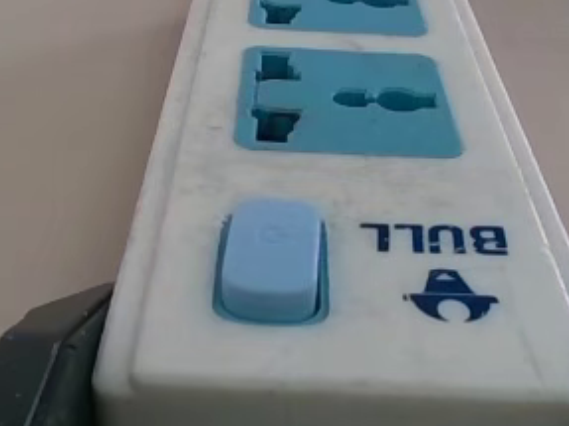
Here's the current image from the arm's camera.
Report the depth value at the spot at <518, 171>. 109 mm.
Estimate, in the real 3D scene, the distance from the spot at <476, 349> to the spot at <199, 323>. 29 mm.
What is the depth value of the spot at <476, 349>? 81 mm.
